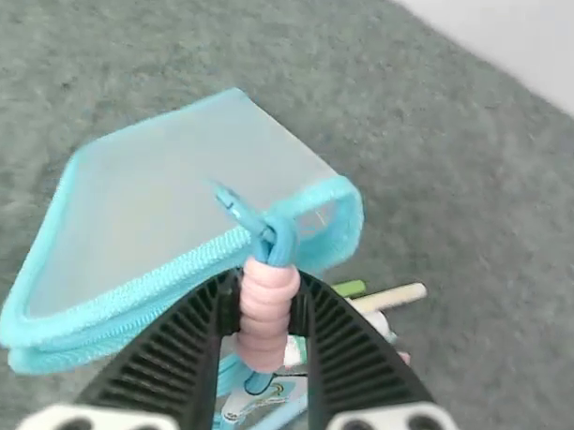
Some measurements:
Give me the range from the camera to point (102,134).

roughly 12.8 inches

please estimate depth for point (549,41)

roughly 19.1 inches

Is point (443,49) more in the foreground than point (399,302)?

no

